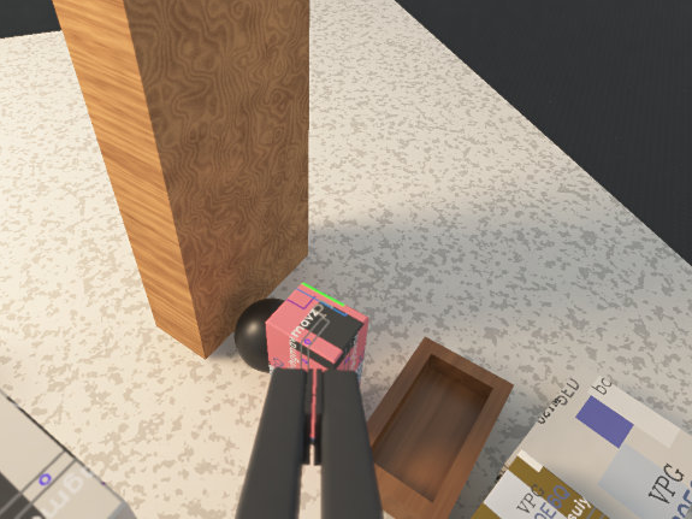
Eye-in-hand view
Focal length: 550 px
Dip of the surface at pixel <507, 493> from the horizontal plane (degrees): 22°
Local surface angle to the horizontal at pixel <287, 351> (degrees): 90°
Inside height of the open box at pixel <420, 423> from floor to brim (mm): 13mm
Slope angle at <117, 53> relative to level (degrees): 90°
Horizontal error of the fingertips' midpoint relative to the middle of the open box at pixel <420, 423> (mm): 86mm
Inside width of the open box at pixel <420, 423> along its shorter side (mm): 37mm
